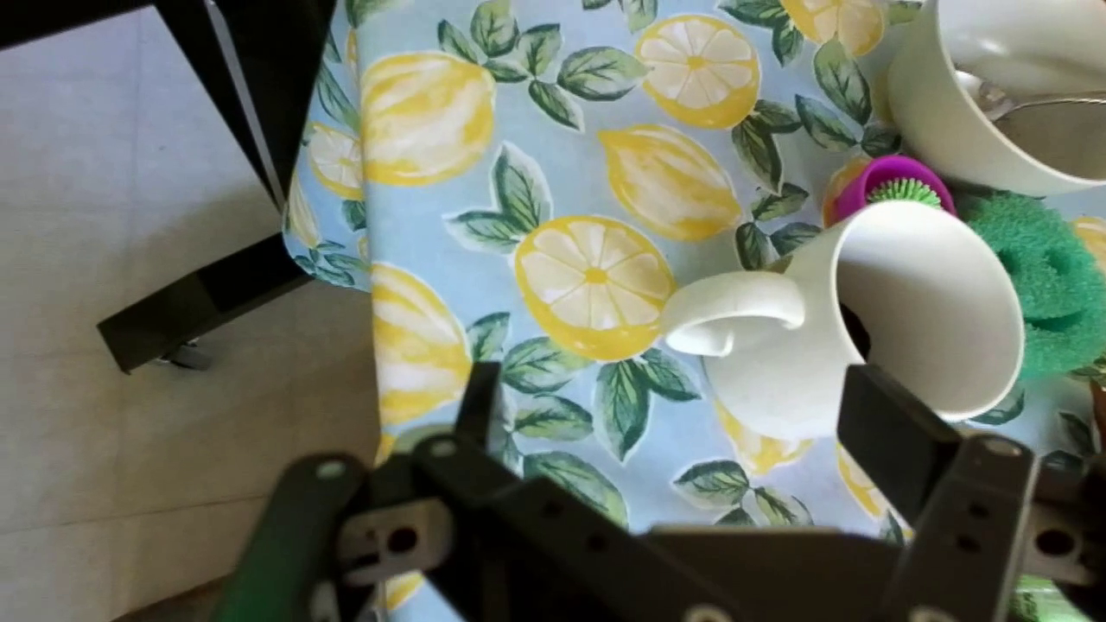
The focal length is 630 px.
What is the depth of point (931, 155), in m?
0.353
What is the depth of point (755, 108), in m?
0.363
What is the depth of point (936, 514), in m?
0.091
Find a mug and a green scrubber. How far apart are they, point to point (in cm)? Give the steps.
Mug: at (778, 389), depth ≈ 26.1 cm
Green scrubber: at (1054, 294), depth ≈ 32.7 cm
Offset in the image plane ≈ 17.1 cm
Depth offset = 32.7 − 26.1 = 6.6 cm
Distance = √(offset in the image plane² + depth offset²) = √(17.1² + 6.6²) = 18.3 cm
